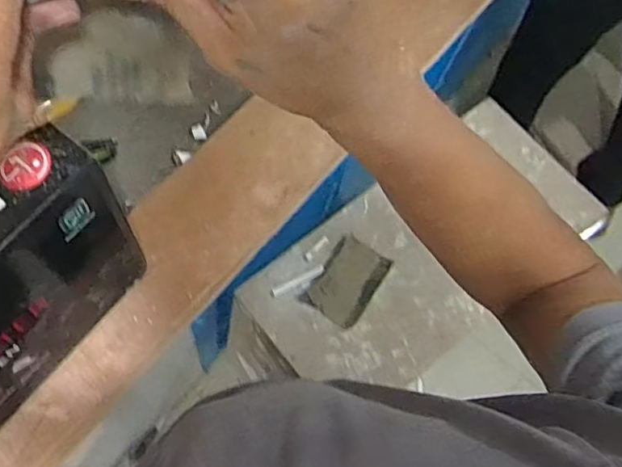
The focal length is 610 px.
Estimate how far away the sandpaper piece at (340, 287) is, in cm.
100.8
